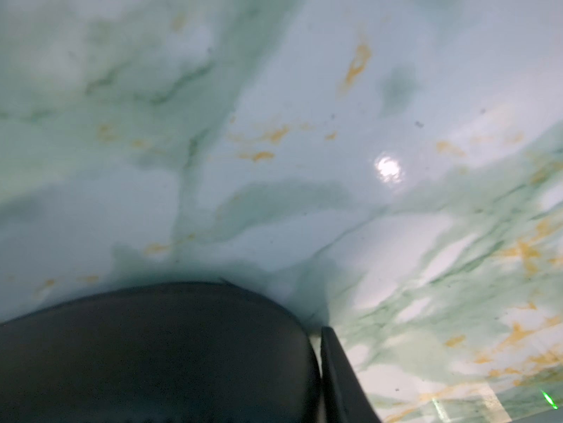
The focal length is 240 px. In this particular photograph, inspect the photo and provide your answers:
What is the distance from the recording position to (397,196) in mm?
68

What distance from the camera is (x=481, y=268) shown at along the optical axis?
85mm

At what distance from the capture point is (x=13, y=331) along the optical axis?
75mm

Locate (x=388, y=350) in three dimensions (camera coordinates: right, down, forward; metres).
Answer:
(0.049, 0.059, 0.108)

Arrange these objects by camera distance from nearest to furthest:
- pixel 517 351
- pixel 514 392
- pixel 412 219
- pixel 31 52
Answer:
1. pixel 31 52
2. pixel 412 219
3. pixel 517 351
4. pixel 514 392

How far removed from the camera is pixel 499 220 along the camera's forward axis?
7.5cm

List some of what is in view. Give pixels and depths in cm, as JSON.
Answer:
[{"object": "strap", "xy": [345, 384], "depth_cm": 6.7}]

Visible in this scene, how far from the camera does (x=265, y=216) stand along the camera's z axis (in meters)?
0.068

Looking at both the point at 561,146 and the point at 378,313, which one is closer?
the point at 561,146

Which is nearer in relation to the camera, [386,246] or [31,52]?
[31,52]

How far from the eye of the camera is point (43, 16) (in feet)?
0.147

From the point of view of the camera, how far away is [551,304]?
0.328ft

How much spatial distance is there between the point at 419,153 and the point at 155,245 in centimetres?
7.8

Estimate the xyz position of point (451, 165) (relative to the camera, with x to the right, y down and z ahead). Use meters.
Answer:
(0.048, -0.012, 0.064)

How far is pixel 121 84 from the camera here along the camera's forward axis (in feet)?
0.166

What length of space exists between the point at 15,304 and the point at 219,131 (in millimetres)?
86

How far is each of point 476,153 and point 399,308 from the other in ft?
0.198
